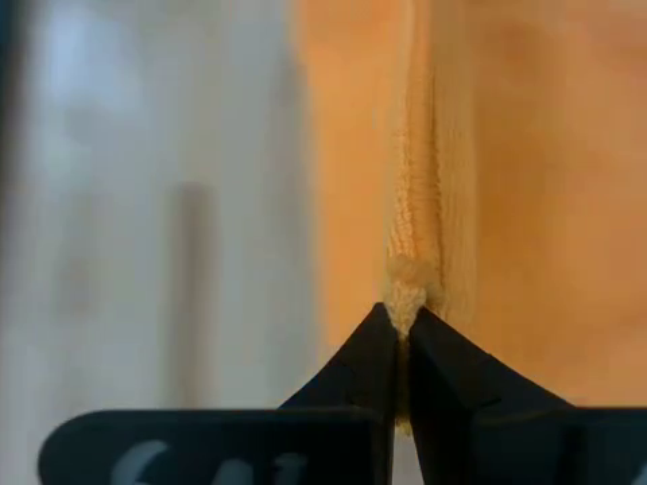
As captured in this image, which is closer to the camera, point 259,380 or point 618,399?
point 618,399

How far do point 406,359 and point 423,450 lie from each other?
1.7 centimetres

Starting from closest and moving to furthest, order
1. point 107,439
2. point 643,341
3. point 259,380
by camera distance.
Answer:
point 107,439, point 643,341, point 259,380

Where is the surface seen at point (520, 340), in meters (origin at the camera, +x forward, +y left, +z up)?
(0.174, -0.081, -0.040)

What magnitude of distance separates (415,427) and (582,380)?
0.116 metres

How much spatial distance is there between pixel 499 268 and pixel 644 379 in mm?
68

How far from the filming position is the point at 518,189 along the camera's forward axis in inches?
7.19

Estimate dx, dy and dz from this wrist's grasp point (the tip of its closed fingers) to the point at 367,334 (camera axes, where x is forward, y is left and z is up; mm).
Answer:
(-24, 9, 2)

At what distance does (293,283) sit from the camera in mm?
240

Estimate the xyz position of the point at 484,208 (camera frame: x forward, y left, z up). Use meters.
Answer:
(0.183, -0.069, 0.015)

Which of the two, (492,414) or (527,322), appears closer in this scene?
(492,414)

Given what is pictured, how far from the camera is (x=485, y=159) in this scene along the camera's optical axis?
18.5 centimetres

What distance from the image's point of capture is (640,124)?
0.172m

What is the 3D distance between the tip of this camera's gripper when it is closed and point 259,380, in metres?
0.154

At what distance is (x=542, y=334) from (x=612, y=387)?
0.032 m

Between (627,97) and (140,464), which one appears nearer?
(140,464)

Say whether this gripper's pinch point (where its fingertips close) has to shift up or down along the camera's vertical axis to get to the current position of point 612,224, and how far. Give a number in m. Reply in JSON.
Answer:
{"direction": "up", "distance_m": 0.028}

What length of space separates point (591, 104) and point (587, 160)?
26mm

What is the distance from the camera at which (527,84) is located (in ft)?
0.619

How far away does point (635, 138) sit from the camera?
0.172 metres

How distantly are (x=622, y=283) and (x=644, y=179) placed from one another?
0.144ft

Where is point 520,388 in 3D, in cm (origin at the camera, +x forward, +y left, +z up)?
(6.1, -2.9, -2.1)

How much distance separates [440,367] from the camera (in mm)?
70

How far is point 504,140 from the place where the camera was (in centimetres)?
18.6

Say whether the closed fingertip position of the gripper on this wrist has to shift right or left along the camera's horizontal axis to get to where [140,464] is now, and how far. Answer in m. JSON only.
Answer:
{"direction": "left", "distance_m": 0.033}

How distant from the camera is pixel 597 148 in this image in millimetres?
177

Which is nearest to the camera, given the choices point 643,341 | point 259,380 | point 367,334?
point 367,334
